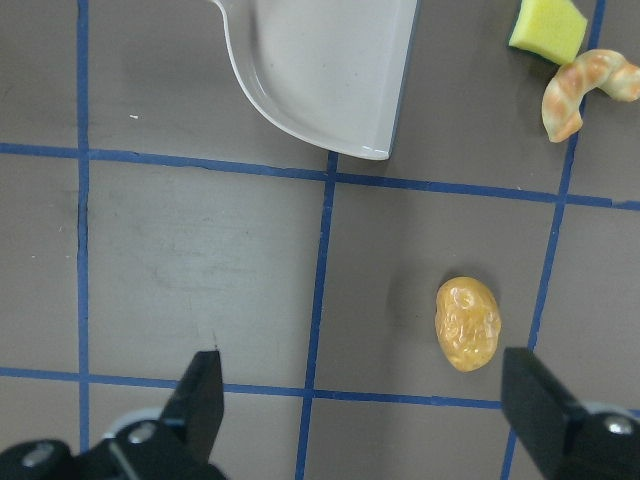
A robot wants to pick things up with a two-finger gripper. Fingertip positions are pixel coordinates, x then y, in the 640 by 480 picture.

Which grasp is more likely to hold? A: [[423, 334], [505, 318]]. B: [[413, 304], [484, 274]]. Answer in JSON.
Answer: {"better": "A", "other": "slips"}

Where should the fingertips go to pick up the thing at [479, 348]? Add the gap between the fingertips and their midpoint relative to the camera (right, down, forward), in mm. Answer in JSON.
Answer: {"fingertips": [[424, 331], [503, 311]], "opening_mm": 84, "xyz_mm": [140, 86, 482]}

